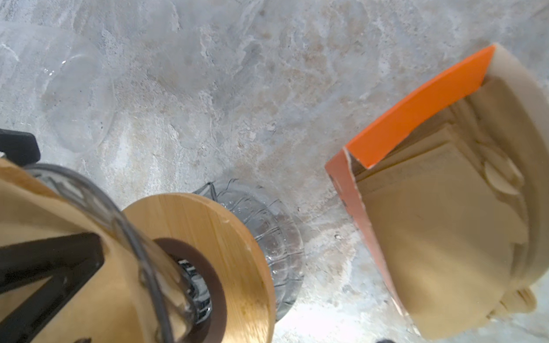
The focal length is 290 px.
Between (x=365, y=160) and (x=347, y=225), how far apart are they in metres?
0.120

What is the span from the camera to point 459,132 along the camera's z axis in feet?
0.400

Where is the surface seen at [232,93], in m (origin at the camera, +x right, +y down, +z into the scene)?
(-0.037, -0.060, 0.245)

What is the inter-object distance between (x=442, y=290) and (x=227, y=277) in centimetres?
12.7

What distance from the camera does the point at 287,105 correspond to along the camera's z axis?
23.5 cm

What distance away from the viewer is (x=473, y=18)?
0.209 m

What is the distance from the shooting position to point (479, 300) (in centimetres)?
16.3

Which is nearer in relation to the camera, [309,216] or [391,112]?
[391,112]

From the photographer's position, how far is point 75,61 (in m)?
0.284

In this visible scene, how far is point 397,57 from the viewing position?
8.58 inches

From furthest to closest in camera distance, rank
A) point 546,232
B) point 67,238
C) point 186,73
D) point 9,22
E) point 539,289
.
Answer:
point 9,22 > point 186,73 > point 539,289 > point 546,232 > point 67,238

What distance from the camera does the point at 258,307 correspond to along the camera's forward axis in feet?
0.407

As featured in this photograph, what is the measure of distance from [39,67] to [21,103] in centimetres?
4.7

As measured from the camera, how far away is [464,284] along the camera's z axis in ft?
0.541

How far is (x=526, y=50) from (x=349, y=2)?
110 millimetres

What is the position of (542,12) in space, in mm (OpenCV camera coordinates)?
(154, -86, 202)

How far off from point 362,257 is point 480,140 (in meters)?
0.122

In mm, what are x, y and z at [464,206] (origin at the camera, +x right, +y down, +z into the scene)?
(78, 14, 135)

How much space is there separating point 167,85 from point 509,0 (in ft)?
0.803

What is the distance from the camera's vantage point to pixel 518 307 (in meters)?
0.167

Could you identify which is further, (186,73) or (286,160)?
(186,73)

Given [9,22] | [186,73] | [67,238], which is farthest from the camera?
[9,22]
